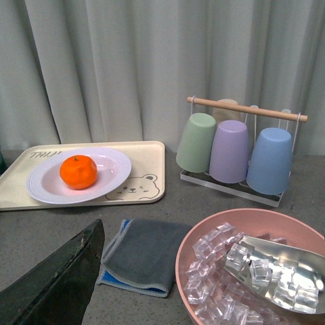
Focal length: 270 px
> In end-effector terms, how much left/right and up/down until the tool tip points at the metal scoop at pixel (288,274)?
4.3 in right and 7.8 in down
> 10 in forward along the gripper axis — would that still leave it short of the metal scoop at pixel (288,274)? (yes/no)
no
